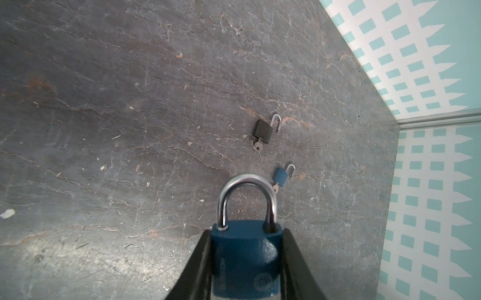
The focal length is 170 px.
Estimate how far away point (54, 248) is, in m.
0.160
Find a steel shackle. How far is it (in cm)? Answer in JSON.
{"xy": [244, 179], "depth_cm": 8.6}
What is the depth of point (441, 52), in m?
0.427
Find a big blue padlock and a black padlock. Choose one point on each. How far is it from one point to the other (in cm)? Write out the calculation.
Big blue padlock: pixel (246, 241), depth ≈ 7.8 cm
Black padlock: pixel (263, 129), depth ≈ 28.1 cm
Difference in the image plane ≈ 7.3 cm
Depth difference = 28.1 - 7.8 = 20.3 cm
Total distance = √(difference in the image plane² + depth difference²) = √(7.3² + 20.3²) = 21.6 cm
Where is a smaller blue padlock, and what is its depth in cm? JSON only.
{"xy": [279, 177], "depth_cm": 29.8}
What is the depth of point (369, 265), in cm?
46.4
